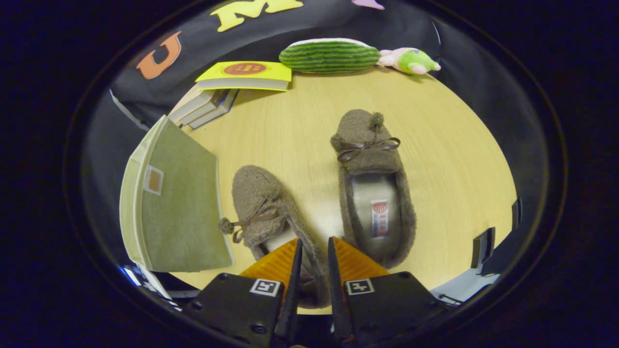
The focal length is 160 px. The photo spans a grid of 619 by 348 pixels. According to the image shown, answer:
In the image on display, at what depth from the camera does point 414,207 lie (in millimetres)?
183

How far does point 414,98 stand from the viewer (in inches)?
10.75

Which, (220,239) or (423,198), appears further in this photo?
(220,239)

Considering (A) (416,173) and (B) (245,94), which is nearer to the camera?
(A) (416,173)

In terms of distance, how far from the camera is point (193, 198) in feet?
0.61

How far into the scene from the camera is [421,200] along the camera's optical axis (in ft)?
0.60

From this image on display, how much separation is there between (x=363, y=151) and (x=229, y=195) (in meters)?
0.24

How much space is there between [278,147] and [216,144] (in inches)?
7.49

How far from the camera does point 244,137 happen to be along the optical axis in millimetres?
314

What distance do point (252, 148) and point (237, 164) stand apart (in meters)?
0.05

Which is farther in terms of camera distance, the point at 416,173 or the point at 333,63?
the point at 333,63

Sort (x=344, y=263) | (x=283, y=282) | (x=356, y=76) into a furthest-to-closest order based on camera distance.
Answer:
(x=356, y=76), (x=344, y=263), (x=283, y=282)

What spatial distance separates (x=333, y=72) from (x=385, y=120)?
0.843 ft

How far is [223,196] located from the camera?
0.26 meters

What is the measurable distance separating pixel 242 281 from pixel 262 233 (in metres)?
0.10

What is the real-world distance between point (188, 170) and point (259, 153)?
141 millimetres

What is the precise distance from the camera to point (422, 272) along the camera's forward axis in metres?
0.14

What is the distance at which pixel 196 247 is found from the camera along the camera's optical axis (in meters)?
0.14

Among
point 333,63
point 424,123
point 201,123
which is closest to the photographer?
point 424,123

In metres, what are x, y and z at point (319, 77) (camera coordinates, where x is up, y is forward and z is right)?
(0.339, 0.376, 0.017)

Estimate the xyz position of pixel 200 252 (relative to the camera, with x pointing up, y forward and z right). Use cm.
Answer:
(-12.4, 14.8, -16.1)

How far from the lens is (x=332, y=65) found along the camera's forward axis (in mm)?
317

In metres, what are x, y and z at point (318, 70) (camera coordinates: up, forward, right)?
(0.348, 0.345, 0.012)
